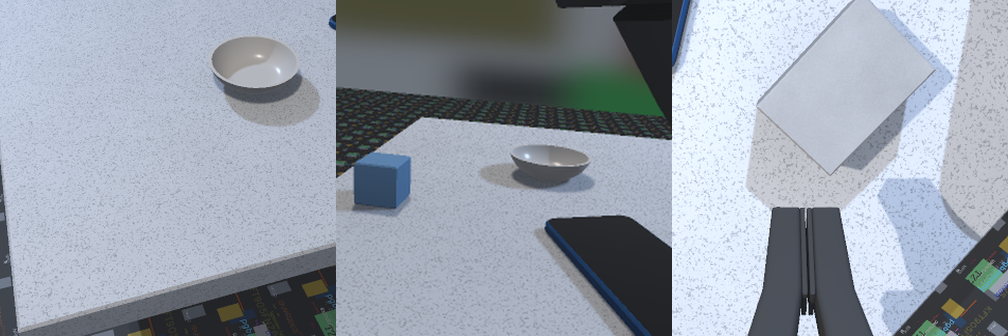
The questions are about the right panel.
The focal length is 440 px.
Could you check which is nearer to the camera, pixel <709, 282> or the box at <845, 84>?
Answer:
box at <845, 84>
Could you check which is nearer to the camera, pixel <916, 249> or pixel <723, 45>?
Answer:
pixel <723, 45>
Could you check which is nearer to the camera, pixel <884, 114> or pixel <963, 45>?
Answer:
pixel <884, 114>
